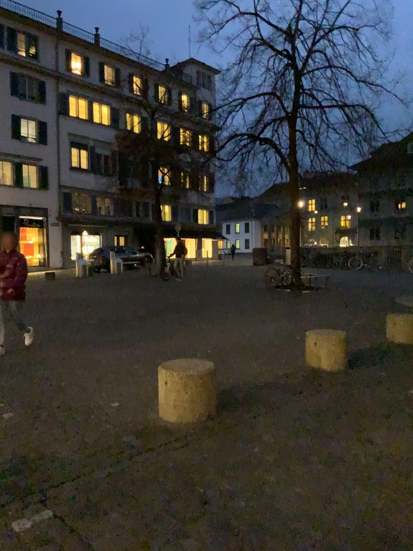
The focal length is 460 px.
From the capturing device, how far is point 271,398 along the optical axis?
4.22 m

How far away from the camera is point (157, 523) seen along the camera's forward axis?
229 centimetres

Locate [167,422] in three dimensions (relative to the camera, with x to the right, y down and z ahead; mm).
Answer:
(-299, 1206, 3615)

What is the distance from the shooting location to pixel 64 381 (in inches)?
183

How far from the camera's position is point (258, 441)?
10.8 ft

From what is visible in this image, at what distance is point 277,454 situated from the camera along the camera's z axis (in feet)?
10.1

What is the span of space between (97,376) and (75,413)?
3.41 ft

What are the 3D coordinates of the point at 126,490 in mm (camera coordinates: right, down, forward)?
(-447, 1256, 2594)

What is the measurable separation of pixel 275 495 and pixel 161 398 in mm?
1381

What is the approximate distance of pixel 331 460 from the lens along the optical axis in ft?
9.84

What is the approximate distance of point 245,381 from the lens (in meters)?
4.78

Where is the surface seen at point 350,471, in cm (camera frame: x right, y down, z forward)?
(91, 126, 286)

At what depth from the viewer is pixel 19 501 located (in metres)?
2.47

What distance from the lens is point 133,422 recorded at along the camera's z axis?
11.9 ft

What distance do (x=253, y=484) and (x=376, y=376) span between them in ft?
8.92
